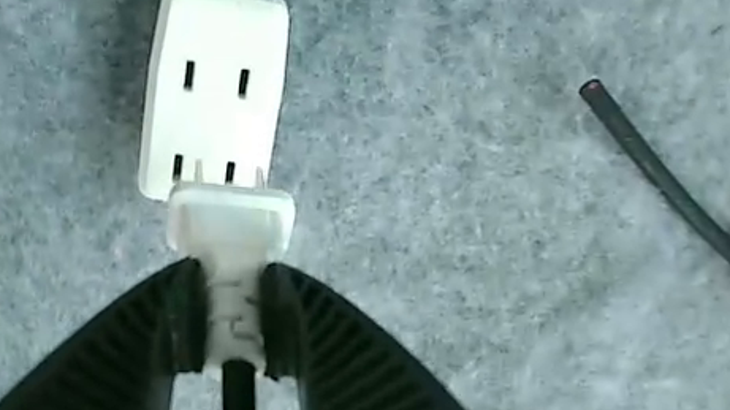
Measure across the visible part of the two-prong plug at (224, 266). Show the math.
Physical span ≈ 3.4 cm
Endpoints: (212, 367), (234, 186)
Span in pixels = √((234 - 212)² + (367 - 186)²) = 182 px
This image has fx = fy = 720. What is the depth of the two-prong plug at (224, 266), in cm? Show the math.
Depth = focal length · physical span / span in pixels = 720 · 3.4 / 182 = 13.5 cm
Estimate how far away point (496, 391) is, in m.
0.24
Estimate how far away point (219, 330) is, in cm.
12.5
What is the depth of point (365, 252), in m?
0.22
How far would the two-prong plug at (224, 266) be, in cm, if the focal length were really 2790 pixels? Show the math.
Depth = focal length · physical span / span in pixels = 2790 · 3.4 / 182 = 52.1 cm
